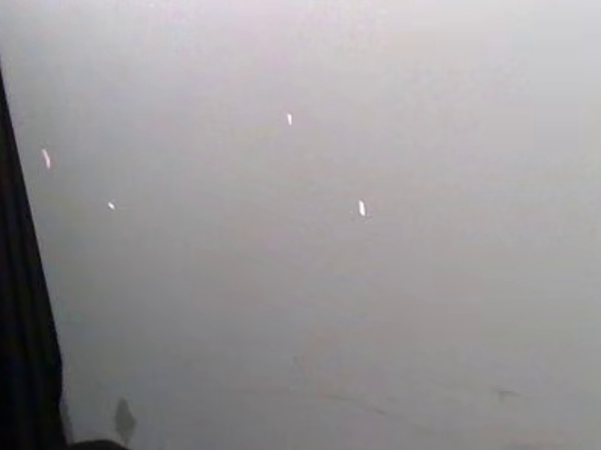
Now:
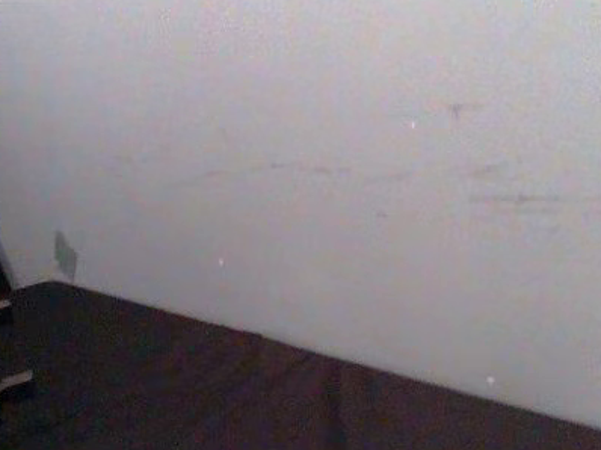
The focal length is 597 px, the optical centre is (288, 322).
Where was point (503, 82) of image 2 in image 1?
[544, 382]
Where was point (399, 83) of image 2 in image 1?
[455, 361]
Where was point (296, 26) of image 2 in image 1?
[371, 296]
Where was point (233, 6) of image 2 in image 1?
[319, 268]
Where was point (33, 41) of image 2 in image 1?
[140, 247]
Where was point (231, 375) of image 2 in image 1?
out of view
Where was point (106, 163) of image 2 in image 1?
[182, 356]
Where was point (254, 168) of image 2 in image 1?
[317, 394]
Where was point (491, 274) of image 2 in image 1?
out of view
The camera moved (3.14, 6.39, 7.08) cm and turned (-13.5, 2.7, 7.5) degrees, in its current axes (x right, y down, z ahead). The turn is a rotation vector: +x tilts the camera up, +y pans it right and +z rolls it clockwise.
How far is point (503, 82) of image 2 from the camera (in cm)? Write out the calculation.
Match in image 1: (544, 382)
Lens distortion: small
Without the rotation = (544, 382) rotated by (13.5, -2.7, -7.5) degrees = (510, 209)
Shift in y = 209 − 82 = 127 px
Pixels from centre = 209 − 322 = -113 px
Depth = (focal length × move down − pixels from centre × move ahead) / shift = (597 × 6.39 − (-113) × 7.08) / 127 = (3814.83 − (-800.04)) / 127 = 4614.87 / 127 = 36.3 cm
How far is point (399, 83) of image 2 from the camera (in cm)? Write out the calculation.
Match in image 1: (455, 361)
Lens distortion: small
Without the rotation = (455, 361) rotated by (13.5, -2.7, -7.5) degrees = (422, 199)
Shift in y = 199 − 83 = 116 px
Pixels from centre = 199 − 322 = -123 px
Depth = (focal length × move down − pixels from centre × move ahead) / shift = (597 × 6.39 − (-123) × 7.08) / 116 = (3814.83 − (-870.84)) / 116 = 4685.67 / 116 = 40.4 cm
